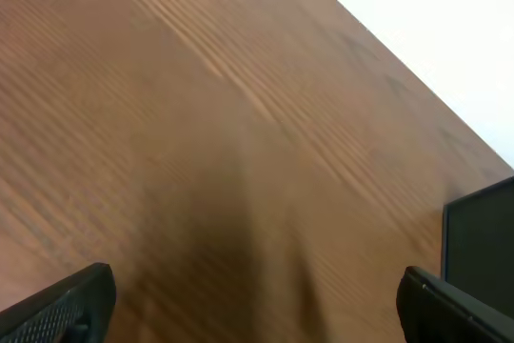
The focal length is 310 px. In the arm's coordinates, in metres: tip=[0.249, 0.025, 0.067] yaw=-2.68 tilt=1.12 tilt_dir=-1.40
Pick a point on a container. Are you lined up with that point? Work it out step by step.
Container: at (505, 249)
Going straight down, the gripper lands at: (168, 316)
Error right in the picture ≈ 0.253 m
Error up in the picture ≈ 0.062 m
Picture right, in the arm's axes = (cos(yaw), sin(yaw)) = (cos(-2.68), sin(-2.68)) = (-0.895, -0.445)
Picture up, in the arm's axes = (-sin(yaw), cos(yaw)) = (0.445, -0.895)
Move = error right × picture right + error up × picture up = 0.253 × (-0.895, -0.445) + 0.062 × (0.445, -0.895) = (-0.199, -0.168) m
New position = tip + move = (0.249, 0.025) + (-0.199, -0.168) = (0.050, -0.143) m
Distance to move = √((-0.199)² + (-0.168)²) = 0.260 m
Lined up (within 0.02 m)? 0.260 ≥ 0.02, so no
